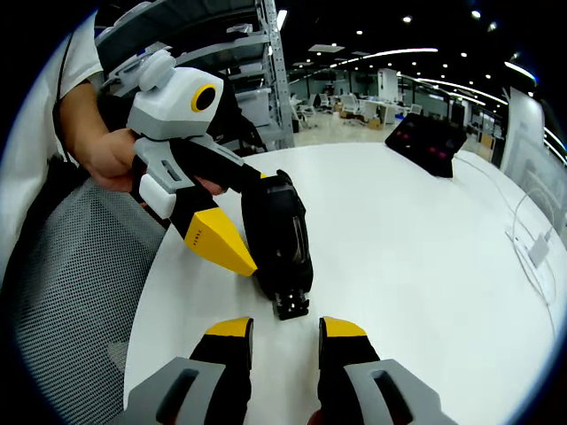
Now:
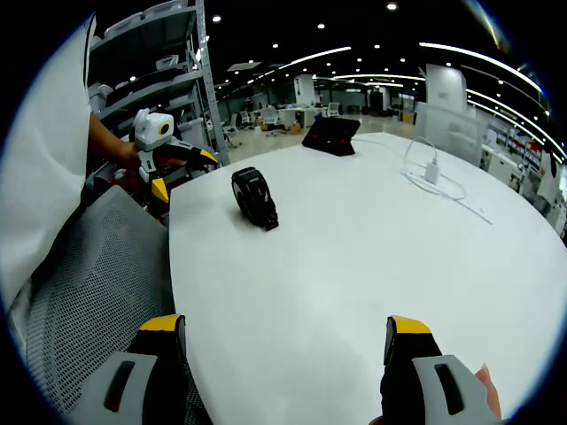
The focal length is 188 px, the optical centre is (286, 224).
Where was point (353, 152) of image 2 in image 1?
[450, 175]
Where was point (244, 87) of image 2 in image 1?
[327, 70]
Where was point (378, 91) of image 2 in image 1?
[461, 104]
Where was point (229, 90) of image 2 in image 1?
[311, 71]
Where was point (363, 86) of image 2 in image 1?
[446, 95]
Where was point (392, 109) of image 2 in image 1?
[472, 126]
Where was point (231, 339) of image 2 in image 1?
out of view
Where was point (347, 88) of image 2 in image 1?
[430, 94]
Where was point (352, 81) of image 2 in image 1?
[436, 86]
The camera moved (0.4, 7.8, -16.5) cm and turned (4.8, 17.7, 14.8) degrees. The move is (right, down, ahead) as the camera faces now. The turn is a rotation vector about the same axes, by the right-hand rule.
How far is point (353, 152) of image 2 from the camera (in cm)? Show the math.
Same point in image 1: (450, 175)
Lens distortion: too large to triangulate
Estimated depth ≈ 53.5 cm
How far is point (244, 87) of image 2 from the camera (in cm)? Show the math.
Same point in image 1: (327, 70)
Lens distortion: too large to triangulate
Estimated depth ≈ 461.4 cm
